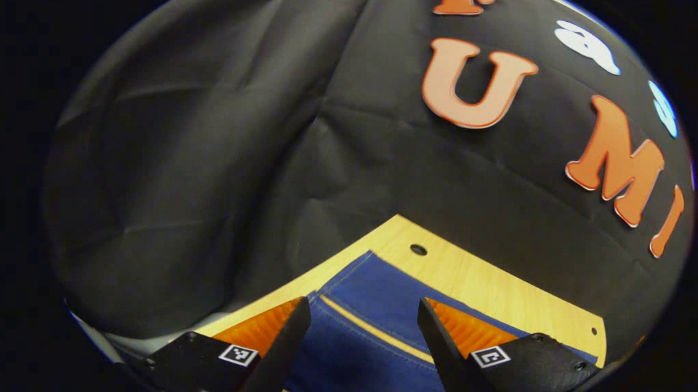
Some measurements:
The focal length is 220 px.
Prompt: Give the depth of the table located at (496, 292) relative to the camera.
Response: About 0.471 meters

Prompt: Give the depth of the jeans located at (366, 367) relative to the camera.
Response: About 0.233 meters

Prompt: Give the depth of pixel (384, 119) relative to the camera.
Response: About 0.671 meters

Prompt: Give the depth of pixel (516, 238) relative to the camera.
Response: About 0.536 meters

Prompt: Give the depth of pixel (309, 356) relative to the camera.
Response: About 0.234 meters

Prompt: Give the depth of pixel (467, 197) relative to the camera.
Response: About 0.618 meters

